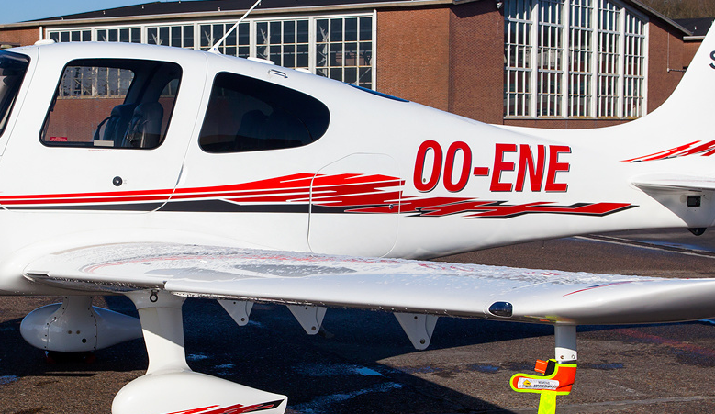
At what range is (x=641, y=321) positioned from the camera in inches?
134

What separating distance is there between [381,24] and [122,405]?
1388 inches

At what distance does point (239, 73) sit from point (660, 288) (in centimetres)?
359

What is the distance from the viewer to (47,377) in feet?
21.7

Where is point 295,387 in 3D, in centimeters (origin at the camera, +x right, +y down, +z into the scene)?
(-42, 119, 654)

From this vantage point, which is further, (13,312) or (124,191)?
(13,312)

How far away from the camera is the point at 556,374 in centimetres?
353

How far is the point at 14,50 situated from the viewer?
593 cm

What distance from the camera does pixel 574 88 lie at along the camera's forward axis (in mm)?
48234

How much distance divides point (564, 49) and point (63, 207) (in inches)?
1711

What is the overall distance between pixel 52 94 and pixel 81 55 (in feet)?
1.06

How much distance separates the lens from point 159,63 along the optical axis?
239 inches

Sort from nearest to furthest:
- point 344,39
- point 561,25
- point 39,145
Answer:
point 39,145 → point 344,39 → point 561,25

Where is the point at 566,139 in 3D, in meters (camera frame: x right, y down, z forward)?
(1.55, -0.50, 7.67)

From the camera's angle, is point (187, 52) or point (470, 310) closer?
point (470, 310)

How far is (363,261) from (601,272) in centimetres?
762

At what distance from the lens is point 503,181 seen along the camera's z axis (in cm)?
721

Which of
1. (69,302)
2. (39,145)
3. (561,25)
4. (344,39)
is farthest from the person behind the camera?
(561,25)

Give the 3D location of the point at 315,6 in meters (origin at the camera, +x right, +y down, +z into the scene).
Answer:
(-1.70, -7.91, 39.39)

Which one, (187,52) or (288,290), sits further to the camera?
(187,52)

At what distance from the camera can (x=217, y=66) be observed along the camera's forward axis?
621 centimetres

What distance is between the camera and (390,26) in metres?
39.3

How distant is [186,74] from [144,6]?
44080 mm
